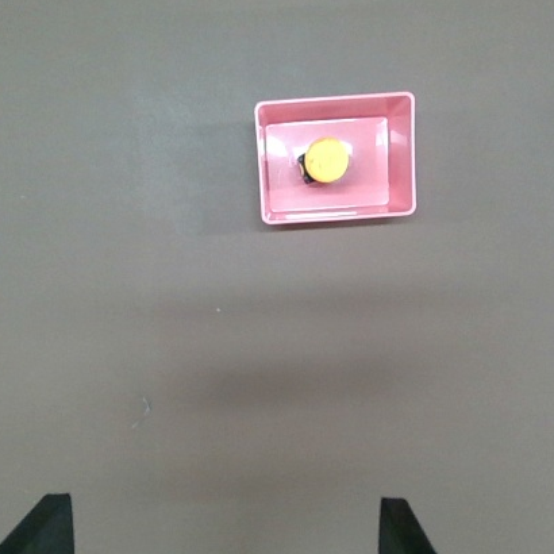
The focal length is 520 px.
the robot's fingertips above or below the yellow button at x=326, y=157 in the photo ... below
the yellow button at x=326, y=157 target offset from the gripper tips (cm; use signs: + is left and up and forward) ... (-6.8, 16.9, 32.0)
